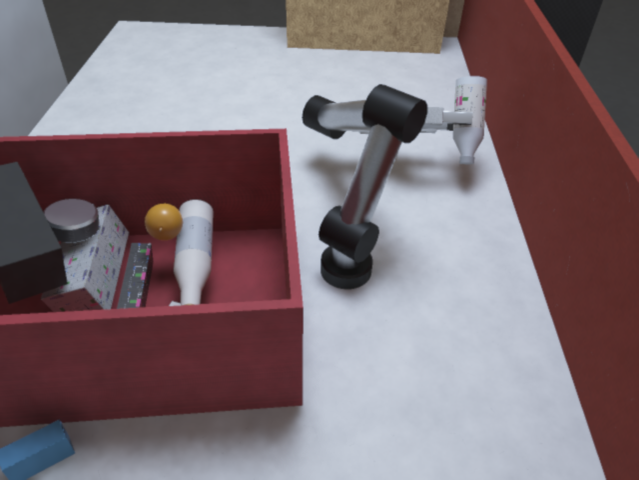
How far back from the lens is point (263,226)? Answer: 1079 mm
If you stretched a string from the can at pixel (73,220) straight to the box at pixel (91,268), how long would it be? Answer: 88 mm
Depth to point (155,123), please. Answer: 1367 mm
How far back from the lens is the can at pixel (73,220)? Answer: 898 mm
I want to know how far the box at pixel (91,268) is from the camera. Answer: 877 mm
